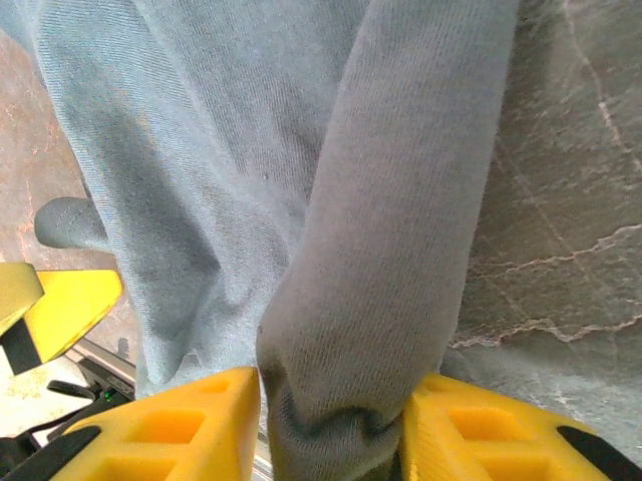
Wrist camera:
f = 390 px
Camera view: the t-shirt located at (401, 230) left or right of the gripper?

right

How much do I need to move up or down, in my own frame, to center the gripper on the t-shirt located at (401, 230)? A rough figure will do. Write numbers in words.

four centimetres up

